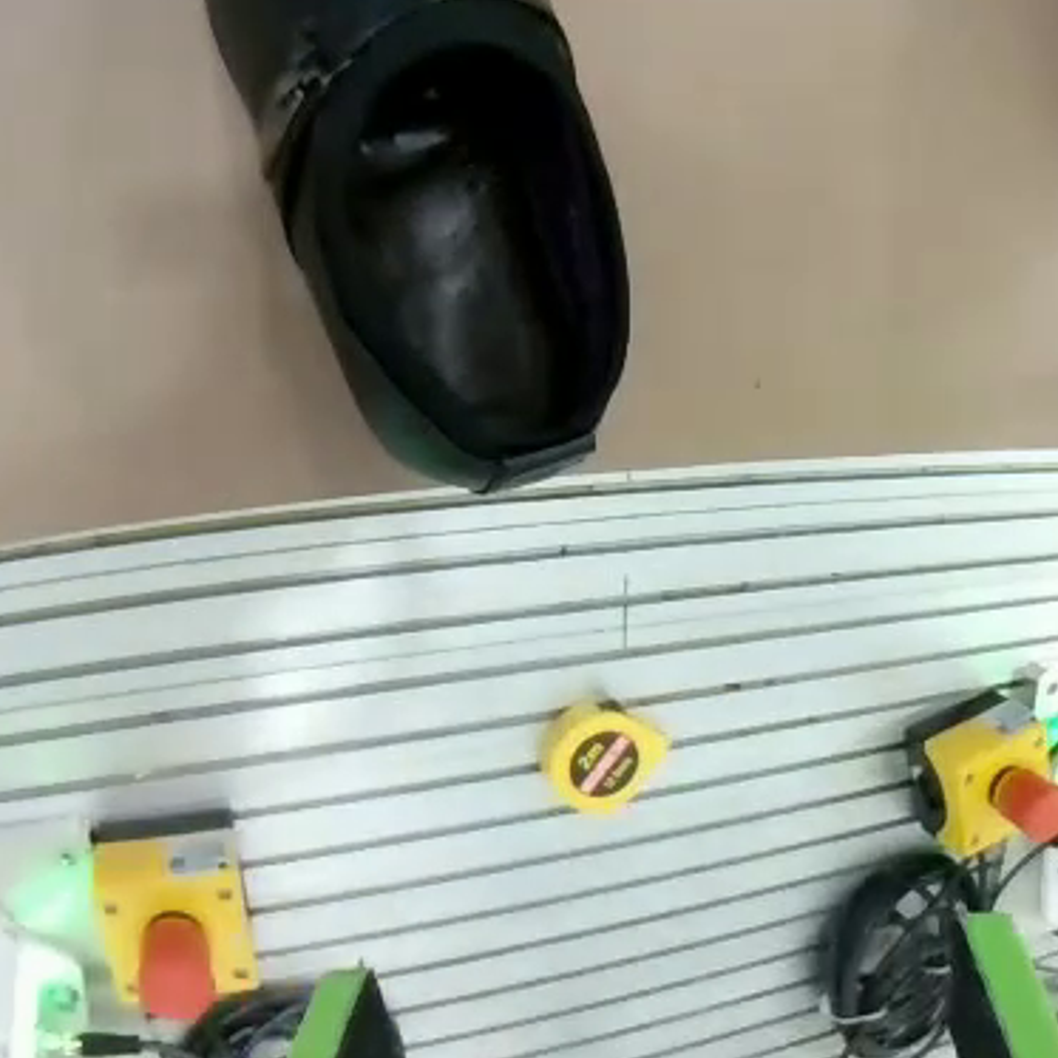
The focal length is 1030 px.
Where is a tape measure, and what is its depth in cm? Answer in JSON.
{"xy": [602, 753], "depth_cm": 55.0}
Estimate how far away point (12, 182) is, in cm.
25.5
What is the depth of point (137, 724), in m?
0.466
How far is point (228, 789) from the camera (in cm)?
49.5
